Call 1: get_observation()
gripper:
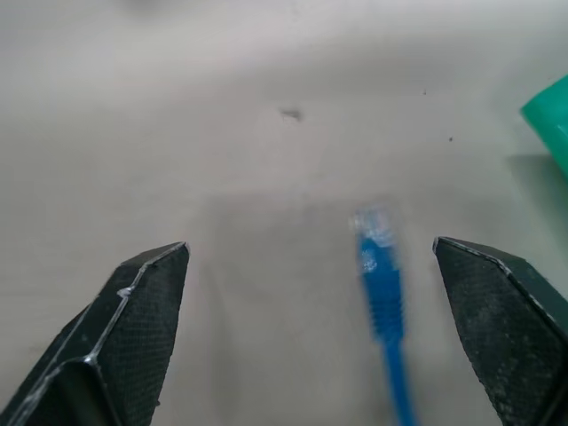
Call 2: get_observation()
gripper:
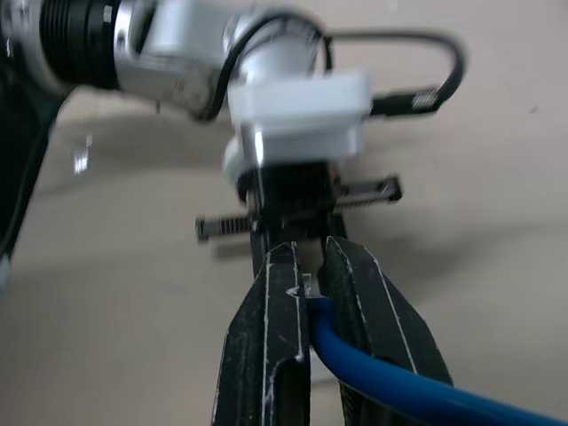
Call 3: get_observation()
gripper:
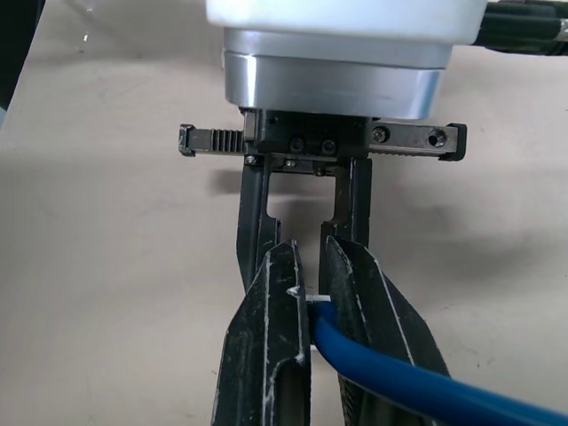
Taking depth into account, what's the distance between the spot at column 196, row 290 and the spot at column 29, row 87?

roughly 14.9 cm

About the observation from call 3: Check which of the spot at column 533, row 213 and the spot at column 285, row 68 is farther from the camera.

the spot at column 533, row 213

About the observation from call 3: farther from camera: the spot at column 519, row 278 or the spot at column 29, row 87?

the spot at column 29, row 87

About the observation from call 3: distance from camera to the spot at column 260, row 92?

roughly 7.6 cm

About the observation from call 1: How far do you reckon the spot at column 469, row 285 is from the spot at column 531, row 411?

roughly 2.7 cm

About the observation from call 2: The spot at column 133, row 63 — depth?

roughly 19.7 cm

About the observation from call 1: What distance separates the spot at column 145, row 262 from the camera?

roughly 7.5 cm

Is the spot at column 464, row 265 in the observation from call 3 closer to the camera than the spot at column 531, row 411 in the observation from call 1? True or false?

false

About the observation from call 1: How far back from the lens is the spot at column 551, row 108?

roughly 11.7 cm

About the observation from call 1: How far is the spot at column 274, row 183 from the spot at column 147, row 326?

roughly 6.9 cm

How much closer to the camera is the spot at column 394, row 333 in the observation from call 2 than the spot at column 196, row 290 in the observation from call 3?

8.4 cm

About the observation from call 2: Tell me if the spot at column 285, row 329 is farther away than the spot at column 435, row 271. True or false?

false

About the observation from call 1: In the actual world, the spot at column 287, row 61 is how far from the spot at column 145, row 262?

roughly 10.7 cm

